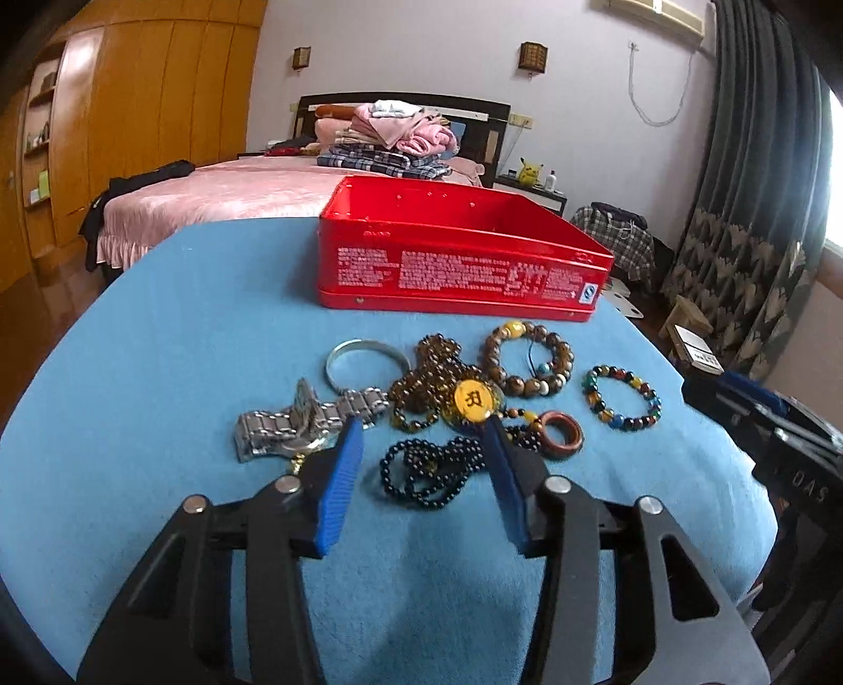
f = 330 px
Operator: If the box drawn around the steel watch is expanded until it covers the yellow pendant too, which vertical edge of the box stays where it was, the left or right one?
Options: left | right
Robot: left
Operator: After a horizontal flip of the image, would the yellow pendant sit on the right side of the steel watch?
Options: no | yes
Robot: no
